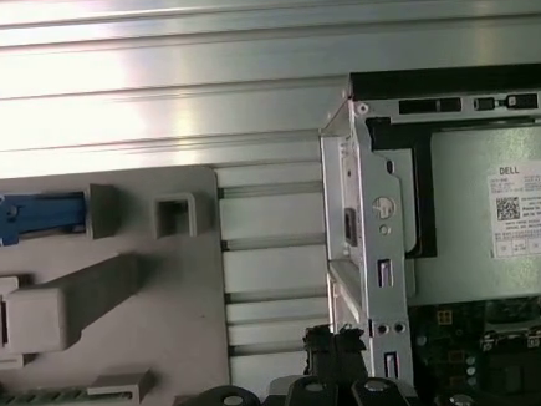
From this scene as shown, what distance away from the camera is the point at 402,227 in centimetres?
20.1

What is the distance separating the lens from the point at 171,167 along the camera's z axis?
0.372m

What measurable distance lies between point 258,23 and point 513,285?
26.0 centimetres

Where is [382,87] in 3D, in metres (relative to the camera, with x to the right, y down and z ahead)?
(0.047, -0.048, 0.202)

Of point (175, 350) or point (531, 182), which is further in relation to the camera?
point (175, 350)

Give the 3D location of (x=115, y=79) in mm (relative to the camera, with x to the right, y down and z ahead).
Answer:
(-117, -94, 373)

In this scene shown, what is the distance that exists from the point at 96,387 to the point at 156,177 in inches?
5.97

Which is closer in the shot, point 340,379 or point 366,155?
point 340,379

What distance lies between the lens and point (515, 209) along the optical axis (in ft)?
0.698

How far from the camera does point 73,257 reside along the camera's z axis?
372mm

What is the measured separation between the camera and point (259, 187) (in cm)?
37.3

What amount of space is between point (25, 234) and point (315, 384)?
8.21 inches

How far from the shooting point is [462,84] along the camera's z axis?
20.1cm

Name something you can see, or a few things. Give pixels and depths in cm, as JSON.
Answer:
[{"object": "fixture", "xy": [75, 244], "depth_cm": 37.2}, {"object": "disk", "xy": [16, 219], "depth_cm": 25.4}]

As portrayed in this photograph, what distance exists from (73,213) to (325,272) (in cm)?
18.0

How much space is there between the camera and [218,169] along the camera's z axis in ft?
1.226

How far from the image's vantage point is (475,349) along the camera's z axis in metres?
0.353

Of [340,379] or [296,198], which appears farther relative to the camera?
[296,198]
